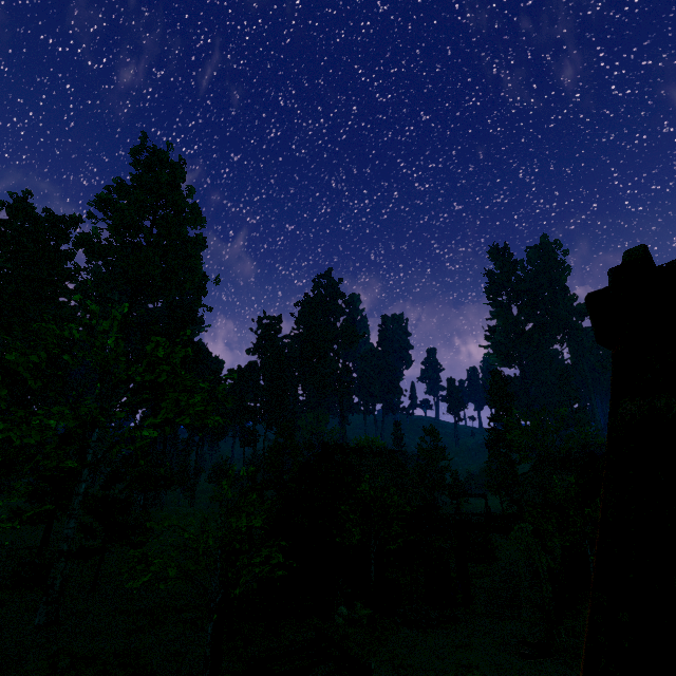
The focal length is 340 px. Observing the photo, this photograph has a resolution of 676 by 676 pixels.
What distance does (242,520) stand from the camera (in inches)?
344

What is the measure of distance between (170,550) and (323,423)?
155ft

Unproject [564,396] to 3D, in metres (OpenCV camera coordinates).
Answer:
(52.33, 13.54, 78.06)

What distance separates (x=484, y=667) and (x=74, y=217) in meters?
62.4

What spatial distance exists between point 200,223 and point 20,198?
22229mm

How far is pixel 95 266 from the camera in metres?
63.5

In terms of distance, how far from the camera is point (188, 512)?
4059 cm

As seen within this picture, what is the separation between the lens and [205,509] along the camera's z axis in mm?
49000

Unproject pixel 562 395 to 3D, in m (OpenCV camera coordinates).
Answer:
(51.67, 13.25, 77.81)

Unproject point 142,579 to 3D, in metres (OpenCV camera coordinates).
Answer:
(-4.60, 5.66, 7.93)

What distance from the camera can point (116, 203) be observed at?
46.7 metres

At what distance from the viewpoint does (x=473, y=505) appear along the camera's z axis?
2584 inches

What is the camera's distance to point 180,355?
52.9ft

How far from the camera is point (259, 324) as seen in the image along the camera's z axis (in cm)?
7500

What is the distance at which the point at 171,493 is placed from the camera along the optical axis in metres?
66.9
